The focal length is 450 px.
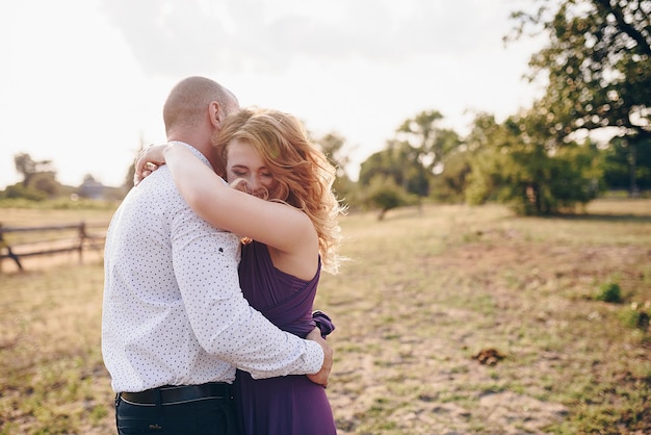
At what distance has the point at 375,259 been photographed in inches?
524

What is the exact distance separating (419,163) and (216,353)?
240ft

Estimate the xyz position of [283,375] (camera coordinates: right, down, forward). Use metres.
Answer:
(-0.15, 0.56, 1.62)

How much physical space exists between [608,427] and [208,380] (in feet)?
11.9

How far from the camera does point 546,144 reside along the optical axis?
6711 millimetres

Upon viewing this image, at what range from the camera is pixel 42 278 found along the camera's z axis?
493 inches

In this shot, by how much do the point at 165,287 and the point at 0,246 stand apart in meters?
15.2

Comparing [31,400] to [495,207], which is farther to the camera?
[495,207]

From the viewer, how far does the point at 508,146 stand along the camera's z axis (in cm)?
813

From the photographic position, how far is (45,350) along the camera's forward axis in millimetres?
6309

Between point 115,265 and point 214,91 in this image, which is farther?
point 214,91

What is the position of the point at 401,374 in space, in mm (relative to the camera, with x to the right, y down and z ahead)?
(853, 1746, 5031)

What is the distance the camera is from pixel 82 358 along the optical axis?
19.4 ft

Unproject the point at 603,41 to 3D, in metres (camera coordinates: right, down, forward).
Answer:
(3.10, -1.96, 5.02)

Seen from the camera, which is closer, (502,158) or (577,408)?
(577,408)

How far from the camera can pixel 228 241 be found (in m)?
1.53

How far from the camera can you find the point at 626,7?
15.1ft

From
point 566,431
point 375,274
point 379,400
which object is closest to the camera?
point 566,431

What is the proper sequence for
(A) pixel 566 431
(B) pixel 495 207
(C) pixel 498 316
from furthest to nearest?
(B) pixel 495 207, (C) pixel 498 316, (A) pixel 566 431

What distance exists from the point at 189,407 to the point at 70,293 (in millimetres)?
10175

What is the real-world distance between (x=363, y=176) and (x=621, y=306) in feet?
231

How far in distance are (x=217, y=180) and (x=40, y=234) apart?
1126 inches

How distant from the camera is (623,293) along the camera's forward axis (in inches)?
291
